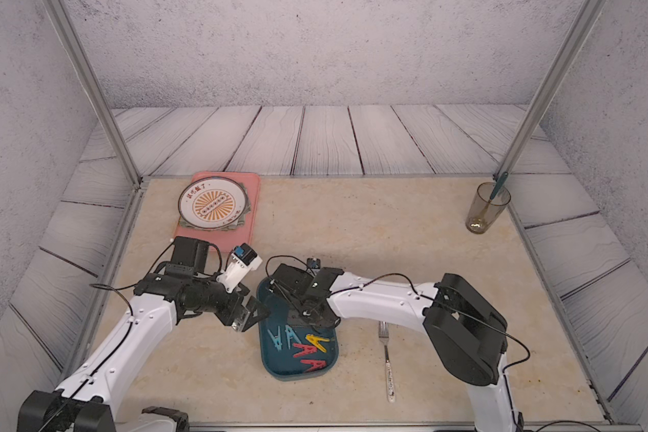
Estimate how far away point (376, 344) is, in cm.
89.2
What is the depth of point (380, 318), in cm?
58.2
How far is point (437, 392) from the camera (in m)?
0.821
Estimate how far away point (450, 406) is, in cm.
81.0
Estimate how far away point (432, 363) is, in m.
0.861
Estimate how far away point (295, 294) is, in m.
0.711
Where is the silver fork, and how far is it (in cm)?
(384, 335), 90.5 cm
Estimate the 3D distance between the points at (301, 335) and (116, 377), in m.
0.500
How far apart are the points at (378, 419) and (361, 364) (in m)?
0.113
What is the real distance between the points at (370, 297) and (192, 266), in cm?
30.5
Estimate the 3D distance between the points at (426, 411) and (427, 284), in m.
0.409
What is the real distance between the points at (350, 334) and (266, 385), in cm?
22.2
